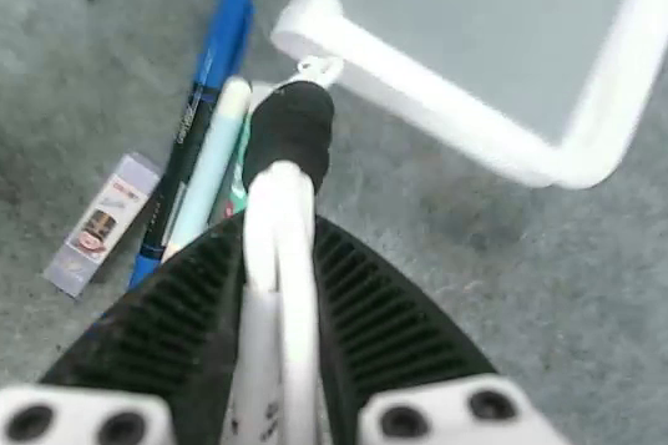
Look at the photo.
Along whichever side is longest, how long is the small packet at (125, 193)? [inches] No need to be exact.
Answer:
Approximately 2 inches
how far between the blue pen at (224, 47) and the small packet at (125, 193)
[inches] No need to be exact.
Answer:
Approximately 3 inches
